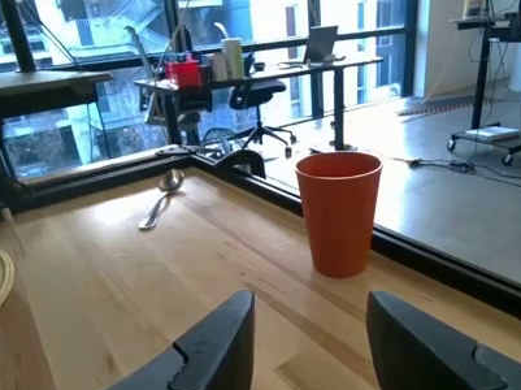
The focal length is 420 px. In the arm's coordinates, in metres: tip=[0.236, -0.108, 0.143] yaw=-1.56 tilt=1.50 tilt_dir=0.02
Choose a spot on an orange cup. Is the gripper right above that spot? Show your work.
Orange cup: pixel (325, 194)
Spot straight below the gripper: below the picture
Gap right in the picture ≈ 0.024 m
Gap up in the picture ≈ 0.253 m
Picture right, in the arm's axes = (cos(yaw), sin(yaw)) = (cos(-1.56), sin(-1.56)) = (0.011, -1.000)
Picture up, in the arm's axes = (-sin(yaw), cos(yaw)) = (1.000, 0.011)
Move = gap right · picture right + gap up · picture up = 0.024 · (0.011, -1.000) + 0.253 · (1.000, 0.011) = (0.253, -0.021) m
Target = tip + move = (0.236, -0.108) + (0.253, -0.021) = (0.489, -0.129) m
Length of the move = √(0.253² + (-0.021)²) = 0.254 m
Lined up (within 0.02 m)? 0.254 ≥ 0.02, so no
